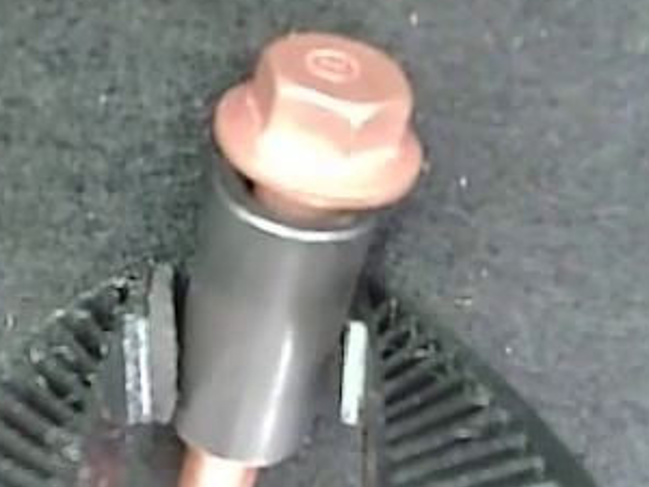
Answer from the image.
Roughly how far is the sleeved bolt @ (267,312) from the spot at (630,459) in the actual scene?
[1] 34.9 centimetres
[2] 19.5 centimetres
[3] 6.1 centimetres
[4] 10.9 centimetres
3
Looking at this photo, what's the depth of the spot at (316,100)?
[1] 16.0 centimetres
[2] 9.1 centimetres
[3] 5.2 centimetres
2
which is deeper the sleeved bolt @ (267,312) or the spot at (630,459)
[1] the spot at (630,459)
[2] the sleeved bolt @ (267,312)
1
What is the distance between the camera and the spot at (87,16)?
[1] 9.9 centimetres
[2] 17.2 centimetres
1
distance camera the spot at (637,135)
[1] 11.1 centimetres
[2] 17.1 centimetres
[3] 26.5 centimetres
1
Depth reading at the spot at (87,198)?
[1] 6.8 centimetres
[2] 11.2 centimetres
2
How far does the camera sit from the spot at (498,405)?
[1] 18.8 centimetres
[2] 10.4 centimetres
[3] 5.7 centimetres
2
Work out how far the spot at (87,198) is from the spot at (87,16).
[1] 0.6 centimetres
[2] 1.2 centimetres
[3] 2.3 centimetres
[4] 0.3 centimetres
3
